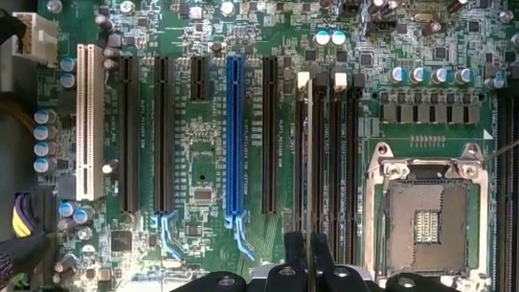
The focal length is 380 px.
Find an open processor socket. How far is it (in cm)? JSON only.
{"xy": [426, 218], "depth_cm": 22.6}
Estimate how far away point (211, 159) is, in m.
0.22
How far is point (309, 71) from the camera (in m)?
0.22
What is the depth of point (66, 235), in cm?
21.8
